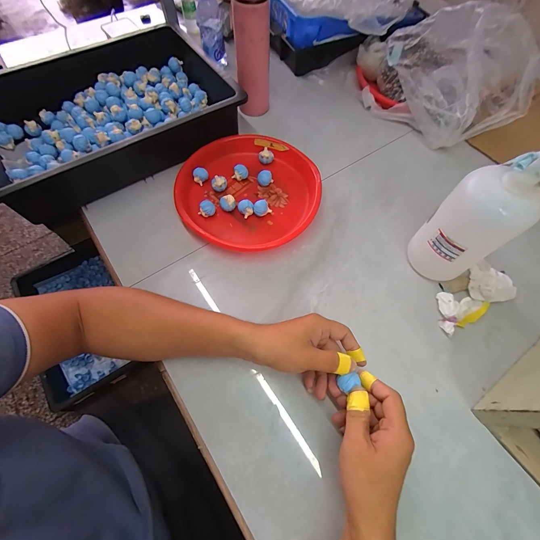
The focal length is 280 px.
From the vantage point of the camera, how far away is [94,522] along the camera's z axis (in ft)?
0.978

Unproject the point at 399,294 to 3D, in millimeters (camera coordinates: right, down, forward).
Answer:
(207, 40, 449)

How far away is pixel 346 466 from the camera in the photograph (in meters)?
0.280

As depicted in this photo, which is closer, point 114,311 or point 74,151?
point 114,311

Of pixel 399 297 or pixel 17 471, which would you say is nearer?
pixel 17 471

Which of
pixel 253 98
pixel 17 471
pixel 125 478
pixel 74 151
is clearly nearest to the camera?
pixel 17 471

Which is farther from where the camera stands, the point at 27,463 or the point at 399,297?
the point at 399,297

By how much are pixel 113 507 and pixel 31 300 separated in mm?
261

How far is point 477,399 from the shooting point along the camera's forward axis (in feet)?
1.247

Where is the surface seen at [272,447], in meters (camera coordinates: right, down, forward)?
(0.003, 0.224, 0.355)

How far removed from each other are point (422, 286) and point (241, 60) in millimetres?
513

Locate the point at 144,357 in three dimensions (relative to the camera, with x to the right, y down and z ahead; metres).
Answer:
(-0.164, 0.114, 0.367)

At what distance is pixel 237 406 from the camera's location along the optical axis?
0.375 m

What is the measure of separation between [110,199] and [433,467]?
2.112 feet

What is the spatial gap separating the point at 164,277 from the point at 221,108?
315mm

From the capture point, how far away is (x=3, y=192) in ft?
1.335

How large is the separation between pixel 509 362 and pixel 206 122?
0.616 meters

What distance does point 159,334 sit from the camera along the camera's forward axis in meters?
0.355

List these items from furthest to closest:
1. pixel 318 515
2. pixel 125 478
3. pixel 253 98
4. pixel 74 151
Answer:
pixel 253 98 → pixel 74 151 → pixel 125 478 → pixel 318 515

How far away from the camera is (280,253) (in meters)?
0.476

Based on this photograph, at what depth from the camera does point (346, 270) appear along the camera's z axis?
0.467m

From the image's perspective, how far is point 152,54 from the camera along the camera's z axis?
61.1 cm

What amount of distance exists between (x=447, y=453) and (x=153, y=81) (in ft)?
2.680
